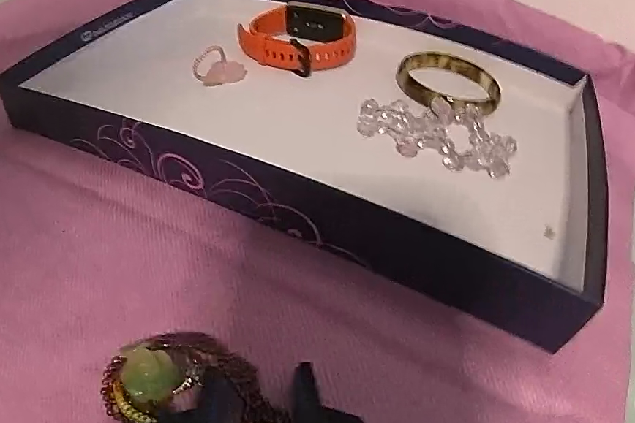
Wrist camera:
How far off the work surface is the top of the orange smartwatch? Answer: It reaches 0.019 meters.
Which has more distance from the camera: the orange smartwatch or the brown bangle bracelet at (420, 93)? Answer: Looks like the orange smartwatch.
